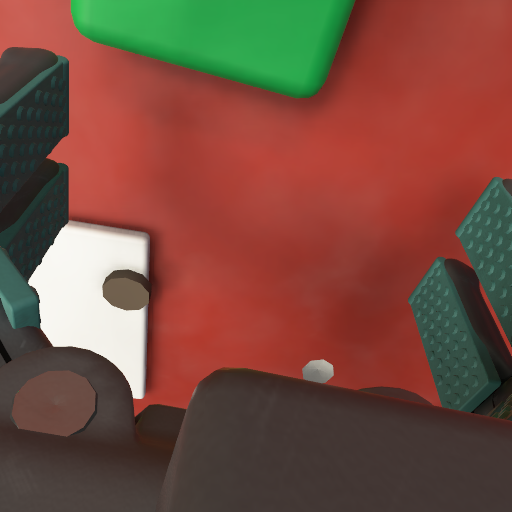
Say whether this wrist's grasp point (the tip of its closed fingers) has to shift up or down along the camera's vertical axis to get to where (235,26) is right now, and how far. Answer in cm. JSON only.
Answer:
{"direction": "up", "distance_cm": 4.9}

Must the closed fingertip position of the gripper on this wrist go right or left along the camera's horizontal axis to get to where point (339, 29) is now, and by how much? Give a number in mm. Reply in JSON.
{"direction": "right", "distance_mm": 21}

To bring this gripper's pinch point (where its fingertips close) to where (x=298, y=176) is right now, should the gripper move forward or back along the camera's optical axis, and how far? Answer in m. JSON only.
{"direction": "forward", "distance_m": 0.064}

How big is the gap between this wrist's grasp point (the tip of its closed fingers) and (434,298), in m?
0.059

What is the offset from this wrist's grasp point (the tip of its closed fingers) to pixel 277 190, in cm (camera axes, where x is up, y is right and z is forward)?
(1.2, 0.6, 6.9)

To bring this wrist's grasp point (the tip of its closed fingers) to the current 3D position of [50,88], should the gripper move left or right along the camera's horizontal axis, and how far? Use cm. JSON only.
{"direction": "left", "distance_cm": 5.0}

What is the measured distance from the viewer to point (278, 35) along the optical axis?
5.27 inches

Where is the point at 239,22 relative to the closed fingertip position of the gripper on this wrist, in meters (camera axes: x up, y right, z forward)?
(0.050, -0.008, -0.003)

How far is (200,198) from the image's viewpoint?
209 mm

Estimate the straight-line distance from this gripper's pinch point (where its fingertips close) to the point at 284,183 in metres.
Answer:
0.069

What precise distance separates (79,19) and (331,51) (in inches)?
2.90

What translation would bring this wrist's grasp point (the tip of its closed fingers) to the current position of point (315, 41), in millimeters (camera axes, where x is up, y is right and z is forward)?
(45, 14, 0)

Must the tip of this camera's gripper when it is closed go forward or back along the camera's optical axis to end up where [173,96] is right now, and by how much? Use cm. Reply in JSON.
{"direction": "forward", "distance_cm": 4.3}

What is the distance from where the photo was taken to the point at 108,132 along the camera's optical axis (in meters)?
0.189

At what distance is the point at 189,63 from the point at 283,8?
0.032 m

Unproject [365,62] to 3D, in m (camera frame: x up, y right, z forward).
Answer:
(0.069, 0.039, 0.167)

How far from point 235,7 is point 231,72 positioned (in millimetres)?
18

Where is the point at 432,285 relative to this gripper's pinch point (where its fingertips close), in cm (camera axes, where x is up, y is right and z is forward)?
(-2.6, 5.1, 1.0)

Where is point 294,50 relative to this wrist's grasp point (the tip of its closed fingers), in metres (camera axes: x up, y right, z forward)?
(0.044, 0.008, 0.001)

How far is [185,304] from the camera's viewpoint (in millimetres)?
256
